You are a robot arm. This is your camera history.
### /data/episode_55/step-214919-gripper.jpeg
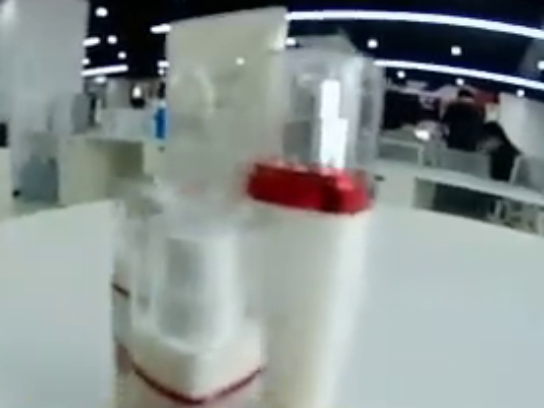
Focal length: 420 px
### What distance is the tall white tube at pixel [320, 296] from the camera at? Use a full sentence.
The tall white tube at pixel [320, 296] has a depth from the camera of 120 mm.

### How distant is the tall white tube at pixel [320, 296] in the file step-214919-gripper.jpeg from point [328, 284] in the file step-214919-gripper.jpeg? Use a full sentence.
The 3D distance between point [328, 284] in the file step-214919-gripper.jpeg and the tall white tube at pixel [320, 296] in the file step-214919-gripper.jpeg comes to 4 mm.

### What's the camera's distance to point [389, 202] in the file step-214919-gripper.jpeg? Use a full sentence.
The photo places point [389, 202] in the file step-214919-gripper.jpeg at a depth of 2217 mm.

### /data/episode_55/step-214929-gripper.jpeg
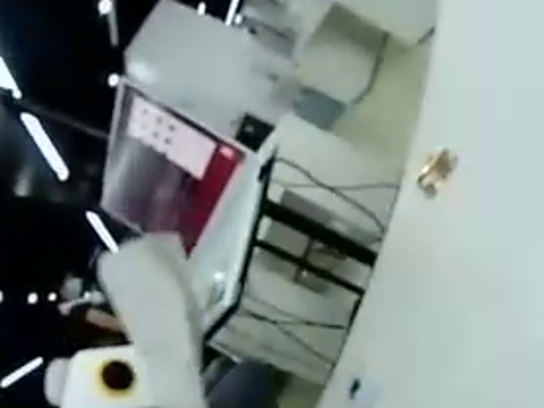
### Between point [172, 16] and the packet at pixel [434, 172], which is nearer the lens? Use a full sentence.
For the packet at pixel [434, 172] versus point [172, 16], closer to the camera is the packet at pixel [434, 172].

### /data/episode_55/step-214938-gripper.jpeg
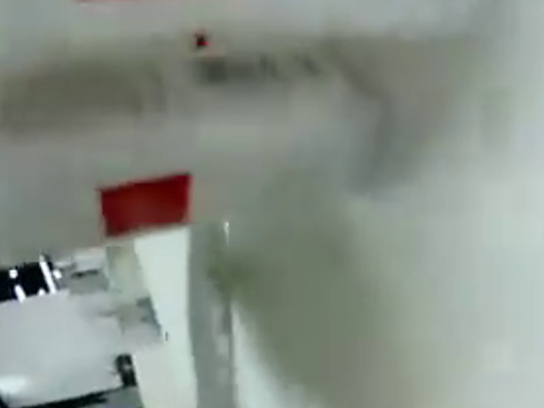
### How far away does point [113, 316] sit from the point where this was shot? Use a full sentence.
In camera coordinates, point [113, 316] has a depth of 3944 mm.

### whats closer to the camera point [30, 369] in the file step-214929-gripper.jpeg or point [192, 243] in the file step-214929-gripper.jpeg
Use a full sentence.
Of point [30, 369] in the file step-214929-gripper.jpeg and point [192, 243] in the file step-214929-gripper.jpeg, the one in front from the camera's view is point [192, 243] in the file step-214929-gripper.jpeg.

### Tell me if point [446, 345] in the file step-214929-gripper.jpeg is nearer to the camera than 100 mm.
No.

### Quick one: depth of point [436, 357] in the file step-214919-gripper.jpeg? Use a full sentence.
By my estimate, point [436, 357] in the file step-214919-gripper.jpeg is 266 mm from the camera.

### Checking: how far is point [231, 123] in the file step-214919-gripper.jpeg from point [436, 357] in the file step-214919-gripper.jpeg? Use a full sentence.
The real-world distance between point [231, 123] in the file step-214919-gripper.jpeg and point [436, 357] in the file step-214919-gripper.jpeg is approximately 226 mm.

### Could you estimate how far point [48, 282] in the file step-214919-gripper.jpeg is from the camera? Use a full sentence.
The estimated depth of point [48, 282] in the file step-214919-gripper.jpeg from the camera is 317 mm.

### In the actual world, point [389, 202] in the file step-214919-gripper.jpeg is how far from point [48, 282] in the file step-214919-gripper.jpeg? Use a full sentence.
The distance separating point [389, 202] in the file step-214919-gripper.jpeg and point [48, 282] in the file step-214919-gripper.jpeg is roughly 2081 mm.

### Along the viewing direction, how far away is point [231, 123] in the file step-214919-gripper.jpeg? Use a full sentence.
From the lens, point [231, 123] in the file step-214919-gripper.jpeg is about 146 mm away.

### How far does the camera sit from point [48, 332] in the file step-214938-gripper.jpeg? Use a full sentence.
The scene depth at point [48, 332] in the file step-214938-gripper.jpeg is 3776 mm.

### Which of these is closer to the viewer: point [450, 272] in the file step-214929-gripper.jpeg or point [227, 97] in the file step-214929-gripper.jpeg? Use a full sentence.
Between point [450, 272] in the file step-214929-gripper.jpeg and point [227, 97] in the file step-214929-gripper.jpeg, the one more in the foreground is point [450, 272] in the file step-214929-gripper.jpeg.

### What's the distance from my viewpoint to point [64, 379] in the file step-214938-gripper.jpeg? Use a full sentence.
The range from the camera to point [64, 379] in the file step-214938-gripper.jpeg is 3682 mm.

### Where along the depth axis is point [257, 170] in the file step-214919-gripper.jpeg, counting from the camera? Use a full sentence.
By my estimate, point [257, 170] in the file step-214919-gripper.jpeg is 131 mm from the camera.

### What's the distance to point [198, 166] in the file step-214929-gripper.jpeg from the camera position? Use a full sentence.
Point [198, 166] in the file step-214929-gripper.jpeg sits 638 mm from the camera.

